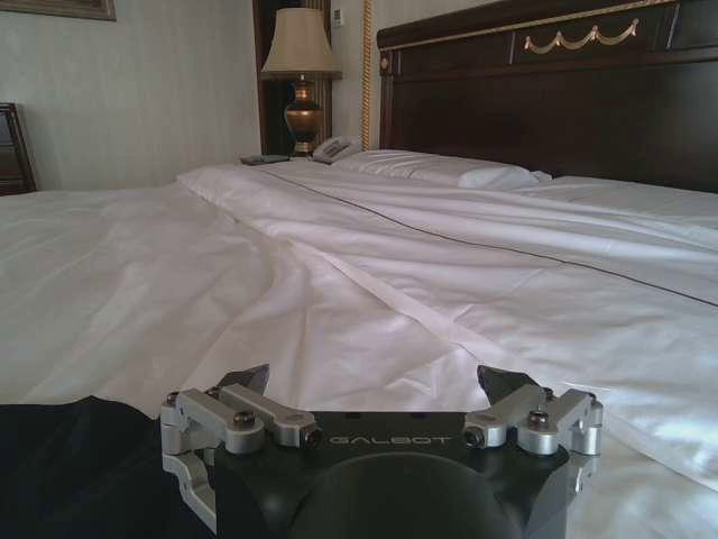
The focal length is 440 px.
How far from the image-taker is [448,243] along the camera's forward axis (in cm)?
65.4

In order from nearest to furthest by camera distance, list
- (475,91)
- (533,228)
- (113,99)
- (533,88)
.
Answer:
(533,228) → (533,88) → (475,91) → (113,99)

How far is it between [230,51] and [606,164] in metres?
2.86

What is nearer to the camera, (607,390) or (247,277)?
(607,390)

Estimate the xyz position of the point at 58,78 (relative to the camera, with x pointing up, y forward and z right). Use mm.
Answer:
(1222, 2726, -1849)

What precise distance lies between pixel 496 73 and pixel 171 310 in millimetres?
1381

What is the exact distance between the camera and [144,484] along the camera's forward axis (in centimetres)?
28.1

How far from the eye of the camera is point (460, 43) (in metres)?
1.58

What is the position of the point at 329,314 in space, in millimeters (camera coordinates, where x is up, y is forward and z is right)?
(-51, 532, -30)

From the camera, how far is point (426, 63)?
1749mm

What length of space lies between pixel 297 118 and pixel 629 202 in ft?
5.82

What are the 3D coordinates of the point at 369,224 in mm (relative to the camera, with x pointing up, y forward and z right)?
(87, 787, 28)

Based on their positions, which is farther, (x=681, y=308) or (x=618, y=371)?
(x=681, y=308)

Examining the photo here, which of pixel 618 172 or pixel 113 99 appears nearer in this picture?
pixel 618 172

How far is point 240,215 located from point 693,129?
3.628 feet

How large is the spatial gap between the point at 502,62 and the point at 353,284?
3.852 ft

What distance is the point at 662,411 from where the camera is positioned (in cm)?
31.6

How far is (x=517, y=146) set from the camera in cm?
147.5

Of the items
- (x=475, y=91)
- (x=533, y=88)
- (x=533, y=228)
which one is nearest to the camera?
(x=533, y=228)

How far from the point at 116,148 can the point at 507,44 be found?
8.713ft

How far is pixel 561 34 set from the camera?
49.89 inches

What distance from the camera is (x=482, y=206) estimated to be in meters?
0.79

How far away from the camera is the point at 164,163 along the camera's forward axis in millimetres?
3189
